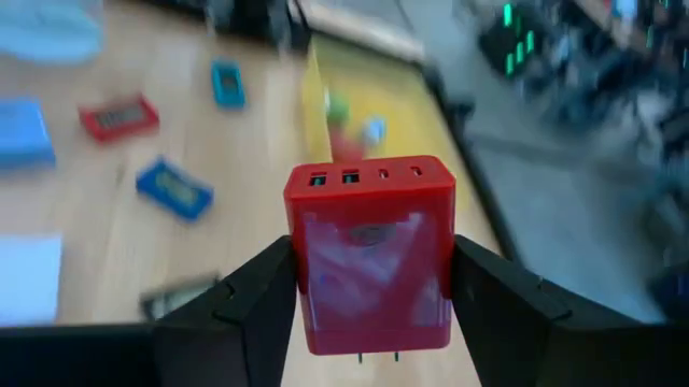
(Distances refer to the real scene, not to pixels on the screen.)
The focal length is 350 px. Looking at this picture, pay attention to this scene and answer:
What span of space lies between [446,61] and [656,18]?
1535mm

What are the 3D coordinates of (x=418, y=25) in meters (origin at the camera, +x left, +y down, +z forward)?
(-0.666, -1.472, 3.082)

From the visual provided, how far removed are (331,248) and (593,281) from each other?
254.4 centimetres

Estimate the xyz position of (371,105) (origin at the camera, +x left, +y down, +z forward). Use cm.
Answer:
(-4.7, -14.1, 57.4)

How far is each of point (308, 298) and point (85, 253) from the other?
26.9 cm

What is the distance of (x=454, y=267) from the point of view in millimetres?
96

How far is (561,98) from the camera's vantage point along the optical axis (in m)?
3.018

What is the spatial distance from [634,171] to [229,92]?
4.168m

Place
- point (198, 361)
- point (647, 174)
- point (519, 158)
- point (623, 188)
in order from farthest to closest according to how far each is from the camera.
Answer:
1. point (647, 174)
2. point (623, 188)
3. point (519, 158)
4. point (198, 361)

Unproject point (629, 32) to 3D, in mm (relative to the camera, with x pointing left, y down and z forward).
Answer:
(-2155, -1196, 2612)

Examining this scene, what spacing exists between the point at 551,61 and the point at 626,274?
1830mm

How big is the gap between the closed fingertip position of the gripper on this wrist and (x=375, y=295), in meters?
0.015

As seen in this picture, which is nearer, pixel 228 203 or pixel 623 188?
pixel 228 203

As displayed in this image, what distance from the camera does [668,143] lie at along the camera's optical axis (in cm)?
317.7

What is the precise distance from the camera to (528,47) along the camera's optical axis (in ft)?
10.125

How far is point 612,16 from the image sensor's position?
8.640 feet

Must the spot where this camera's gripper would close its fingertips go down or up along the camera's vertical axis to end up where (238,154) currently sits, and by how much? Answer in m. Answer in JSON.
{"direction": "up", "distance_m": 0.061}

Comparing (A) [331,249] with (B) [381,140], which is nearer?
(A) [331,249]

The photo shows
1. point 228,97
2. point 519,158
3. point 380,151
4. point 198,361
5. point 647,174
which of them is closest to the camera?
point 198,361

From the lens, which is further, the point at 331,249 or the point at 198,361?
the point at 331,249

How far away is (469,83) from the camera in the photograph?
9.464ft

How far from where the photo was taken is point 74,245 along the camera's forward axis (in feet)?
0.917

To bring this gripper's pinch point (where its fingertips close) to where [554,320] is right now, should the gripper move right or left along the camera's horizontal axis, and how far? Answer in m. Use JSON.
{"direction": "right", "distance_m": 0.025}

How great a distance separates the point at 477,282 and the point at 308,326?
4.9 centimetres

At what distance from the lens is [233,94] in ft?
1.444

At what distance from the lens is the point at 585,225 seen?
2.404 metres

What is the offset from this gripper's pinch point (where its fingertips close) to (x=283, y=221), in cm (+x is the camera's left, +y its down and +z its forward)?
(7.4, 1.4, 26.8)
